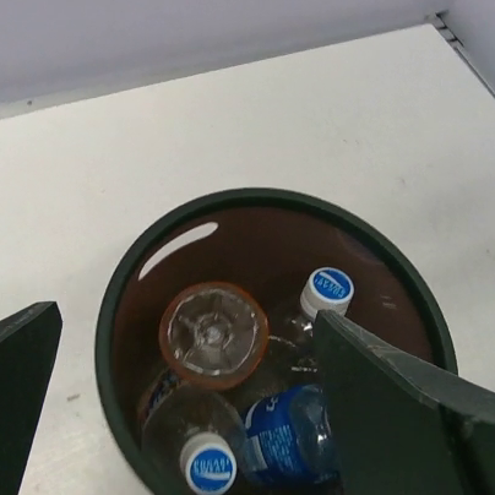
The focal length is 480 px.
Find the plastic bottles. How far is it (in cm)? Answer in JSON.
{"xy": [289, 433], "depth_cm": 31.1}
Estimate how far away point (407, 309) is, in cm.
29.8
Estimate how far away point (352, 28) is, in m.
0.749
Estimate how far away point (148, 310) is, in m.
0.303
